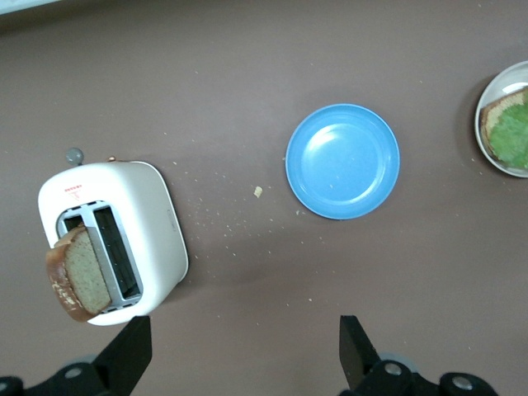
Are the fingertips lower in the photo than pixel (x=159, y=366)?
no
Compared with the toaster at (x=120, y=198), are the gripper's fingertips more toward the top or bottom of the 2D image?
bottom
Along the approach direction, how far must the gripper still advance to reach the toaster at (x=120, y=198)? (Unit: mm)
257 millimeters
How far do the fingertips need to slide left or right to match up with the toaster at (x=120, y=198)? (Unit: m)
0.182 meters left
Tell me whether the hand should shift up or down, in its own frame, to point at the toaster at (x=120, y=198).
up
